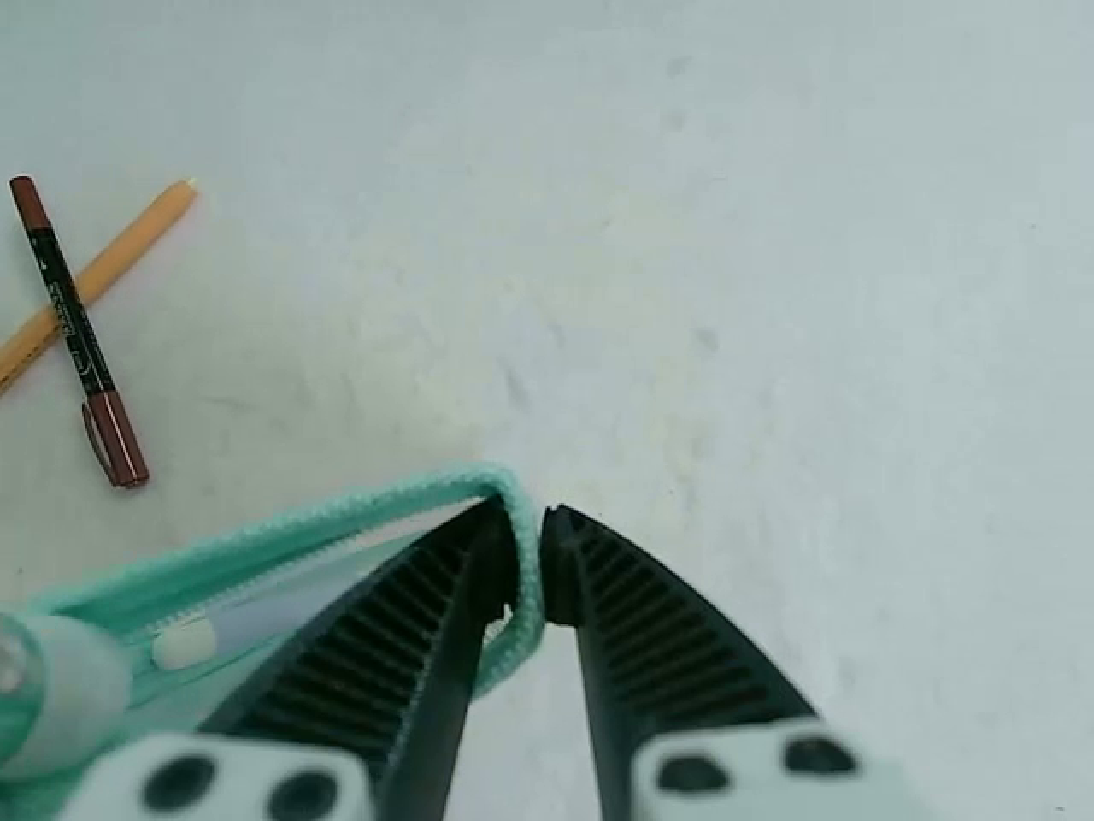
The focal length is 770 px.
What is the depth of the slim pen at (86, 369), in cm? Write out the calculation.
Real span ≈ 14.1 cm
Opposite edges: (17, 179), (130, 487)
Apparent span = √((130 − 17)² + (487 − 179)²) = 328 px
Depth = focal length × real span / apparent span = 770 × 14.1 / 328 = 33.1 cm
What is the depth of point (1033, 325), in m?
0.327
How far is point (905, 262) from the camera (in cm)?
33.0
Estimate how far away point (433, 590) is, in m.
0.111
